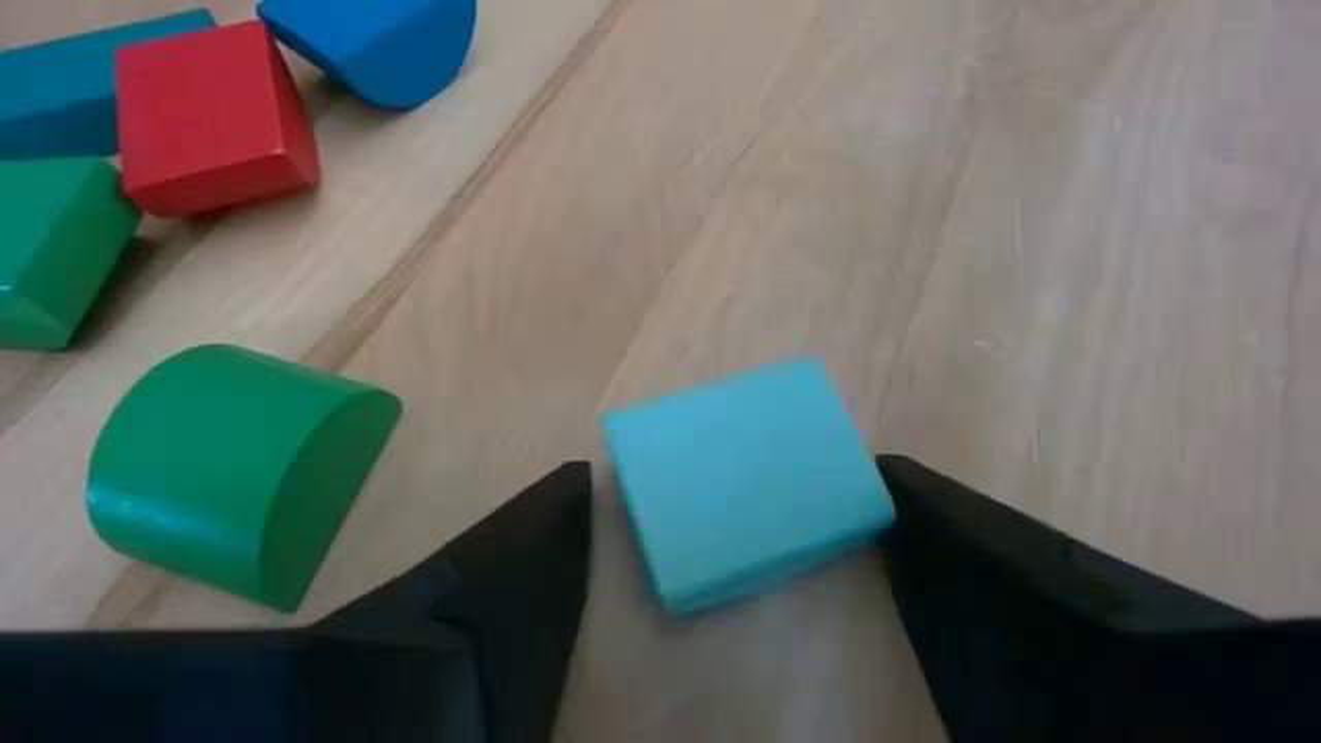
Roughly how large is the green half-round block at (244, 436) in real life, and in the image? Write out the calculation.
Real span ≈ 3.5 cm
Edges: (193, 578), (274, 357)
Apparent span = sqrt((274 - 193)^2 + (578 - 357)^2) = 235 px
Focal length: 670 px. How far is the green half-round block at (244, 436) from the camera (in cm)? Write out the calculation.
Depth = focal length * real span / apparent span = 670 * 3.5 / 235 = 10.0 cm
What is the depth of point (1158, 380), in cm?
12.5
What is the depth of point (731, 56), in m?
0.168
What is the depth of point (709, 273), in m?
0.136
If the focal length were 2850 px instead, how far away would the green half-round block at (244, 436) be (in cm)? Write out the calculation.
Depth = focal length * real span / apparent span = 2850 * 3.5 / 235 = 42.4 cm
